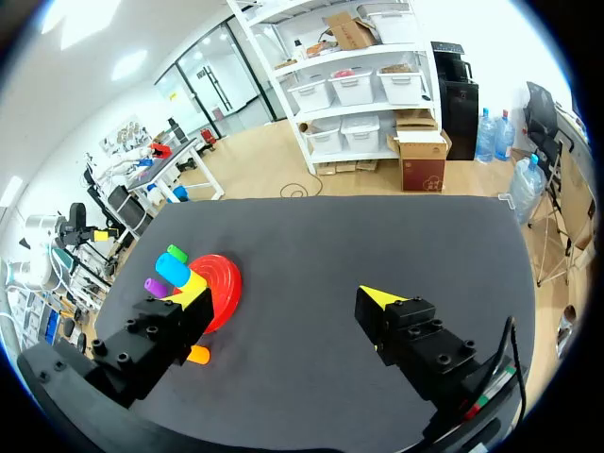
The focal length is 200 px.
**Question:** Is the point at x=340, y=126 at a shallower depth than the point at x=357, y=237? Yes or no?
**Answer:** No.

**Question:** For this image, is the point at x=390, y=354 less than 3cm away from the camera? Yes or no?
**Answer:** No.

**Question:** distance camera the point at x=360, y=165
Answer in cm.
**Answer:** 158.8cm.

